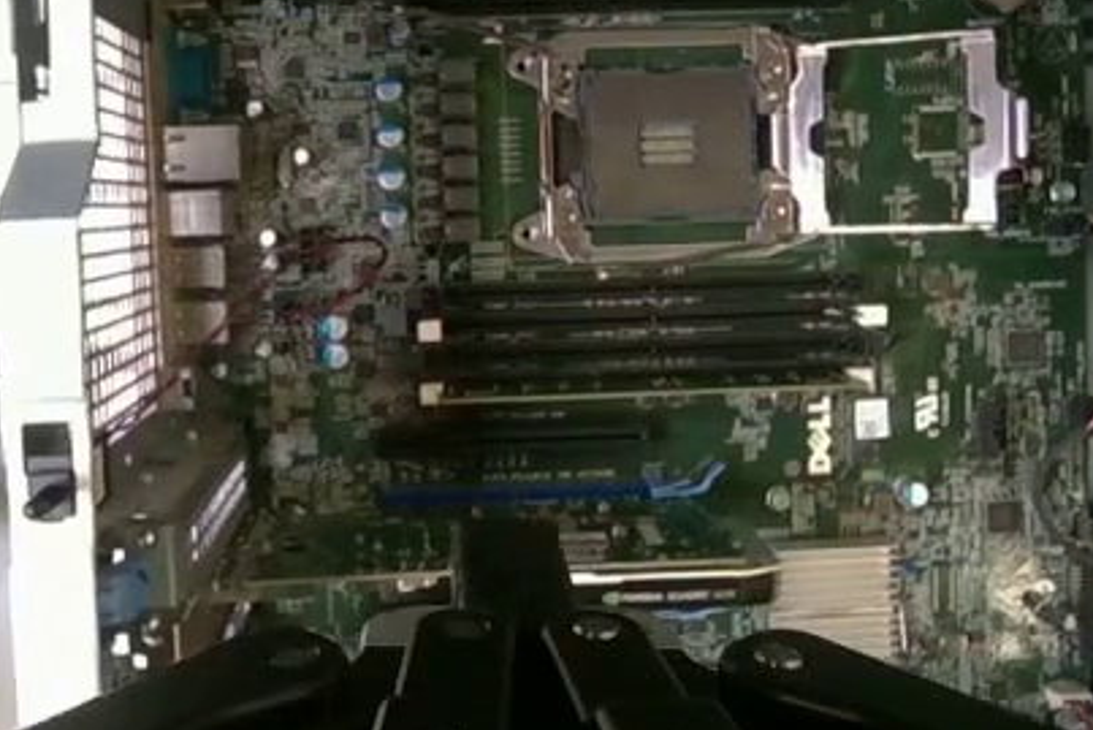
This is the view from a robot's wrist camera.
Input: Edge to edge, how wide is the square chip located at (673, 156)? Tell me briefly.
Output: Probably around 5.6 centimeters.
